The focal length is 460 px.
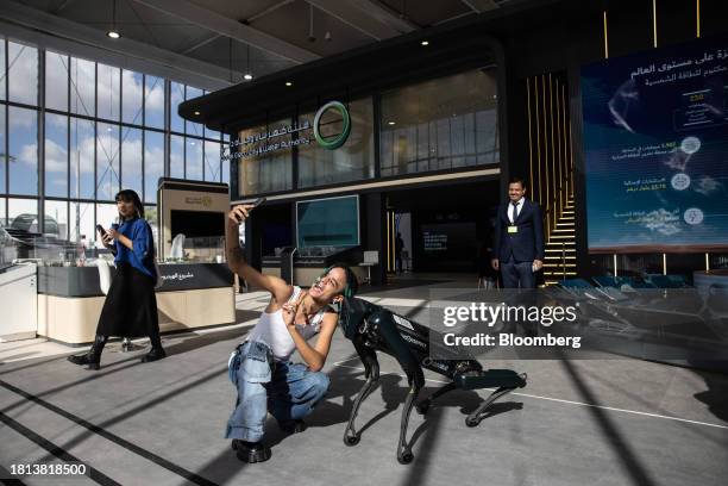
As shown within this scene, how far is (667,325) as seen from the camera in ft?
12.5

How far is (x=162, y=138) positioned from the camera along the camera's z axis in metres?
20.9

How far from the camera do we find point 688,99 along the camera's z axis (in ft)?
19.0

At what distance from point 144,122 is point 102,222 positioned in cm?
468

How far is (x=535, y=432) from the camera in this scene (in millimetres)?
2291

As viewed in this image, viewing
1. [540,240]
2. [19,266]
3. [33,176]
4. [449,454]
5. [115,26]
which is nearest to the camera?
[449,454]

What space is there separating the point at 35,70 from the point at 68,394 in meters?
18.3

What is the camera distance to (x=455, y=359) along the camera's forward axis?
2395 mm

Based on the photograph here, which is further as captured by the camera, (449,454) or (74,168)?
(74,168)

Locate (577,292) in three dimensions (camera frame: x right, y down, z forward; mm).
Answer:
(1862, 430, 4039)

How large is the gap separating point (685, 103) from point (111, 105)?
20107mm

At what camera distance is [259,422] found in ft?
6.56

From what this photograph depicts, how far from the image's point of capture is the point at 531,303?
3482mm

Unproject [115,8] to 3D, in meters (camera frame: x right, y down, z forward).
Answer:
(-5.96, -5.62, 11.13)

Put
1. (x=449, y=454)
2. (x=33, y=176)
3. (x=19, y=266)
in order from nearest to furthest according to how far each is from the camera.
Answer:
(x=449, y=454) → (x=19, y=266) → (x=33, y=176)

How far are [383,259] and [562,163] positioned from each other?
4.95 meters

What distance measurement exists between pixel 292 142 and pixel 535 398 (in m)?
10.4

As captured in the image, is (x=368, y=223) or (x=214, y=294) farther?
(x=368, y=223)

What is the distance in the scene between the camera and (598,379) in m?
3.29

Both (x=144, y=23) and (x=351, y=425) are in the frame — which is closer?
(x=351, y=425)

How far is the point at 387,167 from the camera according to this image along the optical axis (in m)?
11.0

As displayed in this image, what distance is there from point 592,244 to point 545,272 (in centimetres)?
168

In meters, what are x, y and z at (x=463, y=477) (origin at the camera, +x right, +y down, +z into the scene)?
(0.39, 0.93, 1.83)
